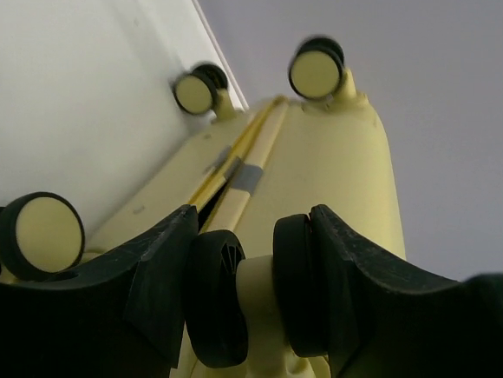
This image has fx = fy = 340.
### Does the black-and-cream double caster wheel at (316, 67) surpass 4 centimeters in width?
yes

